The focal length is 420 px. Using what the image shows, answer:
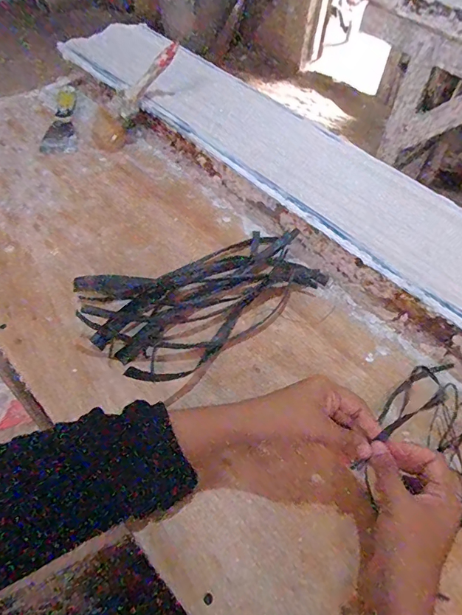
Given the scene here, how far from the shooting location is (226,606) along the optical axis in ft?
1.152

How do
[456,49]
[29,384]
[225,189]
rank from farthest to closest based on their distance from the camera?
[456,49]
[225,189]
[29,384]

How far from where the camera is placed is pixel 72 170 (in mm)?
677

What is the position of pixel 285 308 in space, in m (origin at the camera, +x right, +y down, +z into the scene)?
(0.071, 0.001, 0.537)

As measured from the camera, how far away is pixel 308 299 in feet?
1.801

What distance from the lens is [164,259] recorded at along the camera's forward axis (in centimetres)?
58.0

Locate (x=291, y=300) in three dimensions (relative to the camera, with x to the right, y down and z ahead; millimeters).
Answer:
(78, -9, 544)

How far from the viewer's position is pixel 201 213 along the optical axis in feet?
2.099

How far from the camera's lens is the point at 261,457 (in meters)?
0.405

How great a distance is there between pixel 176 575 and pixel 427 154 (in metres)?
2.161

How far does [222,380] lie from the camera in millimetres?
469

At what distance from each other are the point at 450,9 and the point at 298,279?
3.780 feet

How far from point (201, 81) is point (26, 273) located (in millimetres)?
467

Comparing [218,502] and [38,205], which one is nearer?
[218,502]

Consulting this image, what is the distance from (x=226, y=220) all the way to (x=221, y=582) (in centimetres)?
45.8

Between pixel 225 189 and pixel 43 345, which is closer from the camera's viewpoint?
pixel 43 345

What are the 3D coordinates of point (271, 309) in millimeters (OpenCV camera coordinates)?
(52, 2, 536)

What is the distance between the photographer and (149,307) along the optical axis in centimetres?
50.9

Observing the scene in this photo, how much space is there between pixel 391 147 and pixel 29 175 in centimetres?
127.8

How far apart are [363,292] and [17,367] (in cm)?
43.7

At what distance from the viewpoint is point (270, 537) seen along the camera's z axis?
38.1cm

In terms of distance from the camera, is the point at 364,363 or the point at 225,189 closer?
the point at 364,363

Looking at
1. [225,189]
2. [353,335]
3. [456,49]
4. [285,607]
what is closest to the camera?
[285,607]
